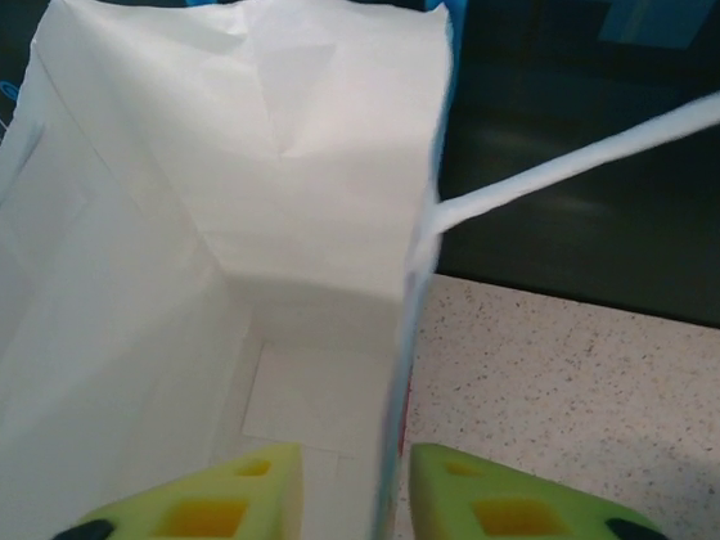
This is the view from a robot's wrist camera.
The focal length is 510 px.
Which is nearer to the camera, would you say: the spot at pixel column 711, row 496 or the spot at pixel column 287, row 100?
the spot at pixel column 287, row 100

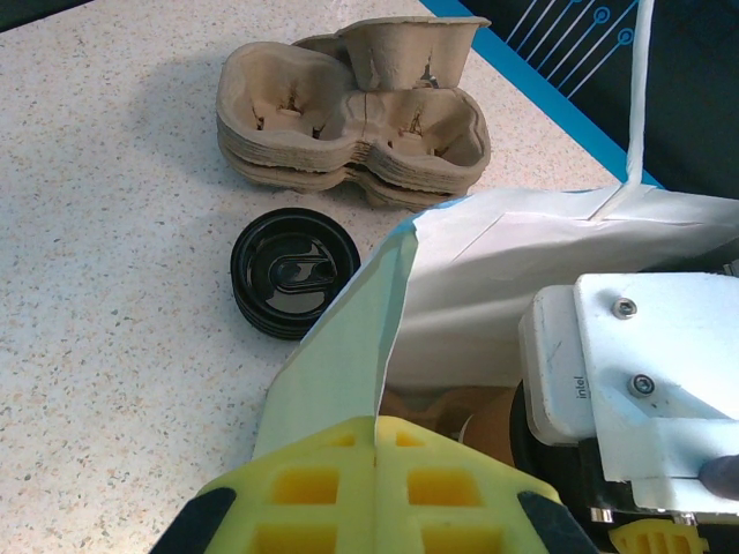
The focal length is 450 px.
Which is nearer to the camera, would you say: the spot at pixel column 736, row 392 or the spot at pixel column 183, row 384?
the spot at pixel column 736, row 392

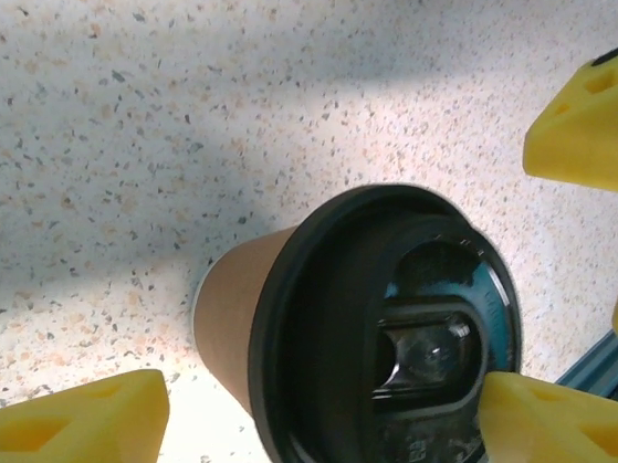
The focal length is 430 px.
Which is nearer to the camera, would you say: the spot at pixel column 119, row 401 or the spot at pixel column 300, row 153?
the spot at pixel column 119, row 401

